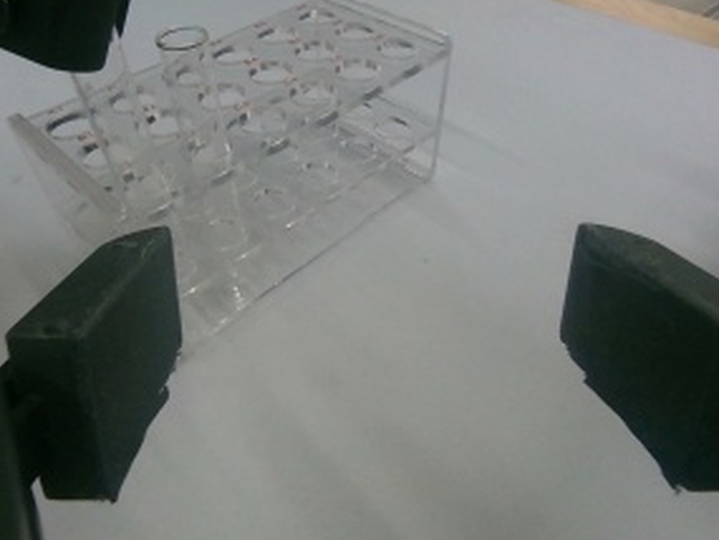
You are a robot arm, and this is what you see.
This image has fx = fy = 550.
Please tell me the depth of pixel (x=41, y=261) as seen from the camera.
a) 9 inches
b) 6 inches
a
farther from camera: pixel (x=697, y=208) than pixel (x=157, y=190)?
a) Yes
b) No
a
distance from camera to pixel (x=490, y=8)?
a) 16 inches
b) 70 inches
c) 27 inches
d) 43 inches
a
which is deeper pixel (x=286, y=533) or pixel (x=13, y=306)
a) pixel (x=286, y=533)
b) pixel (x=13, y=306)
b
